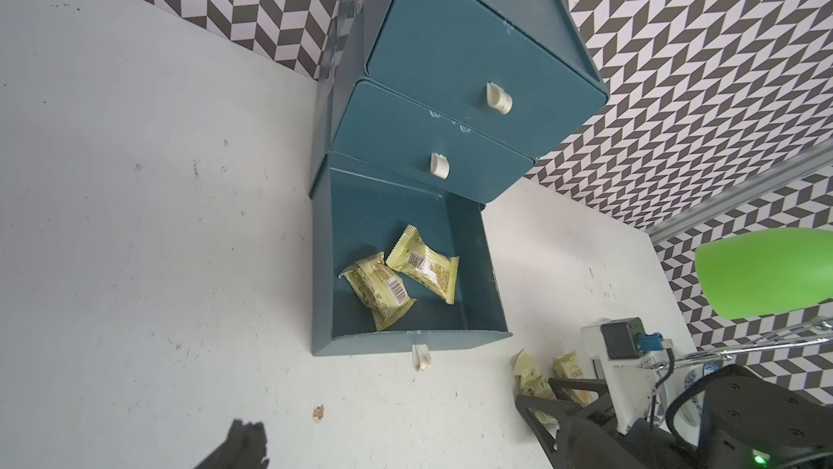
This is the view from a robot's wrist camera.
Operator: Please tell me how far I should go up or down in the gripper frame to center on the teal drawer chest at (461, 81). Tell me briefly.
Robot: Moving 8 centimetres up aligns it.
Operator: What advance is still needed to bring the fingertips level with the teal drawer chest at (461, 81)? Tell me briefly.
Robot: 20 centimetres or so.
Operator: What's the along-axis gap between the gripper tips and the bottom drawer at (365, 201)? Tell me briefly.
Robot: Roughly 31 centimetres ahead of the tips.
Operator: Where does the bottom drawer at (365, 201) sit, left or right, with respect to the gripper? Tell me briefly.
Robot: Going by the photo, left.
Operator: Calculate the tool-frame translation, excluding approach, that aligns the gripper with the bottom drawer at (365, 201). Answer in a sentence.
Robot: It's 4 centimetres left and 5 centimetres down in the gripper's frame.
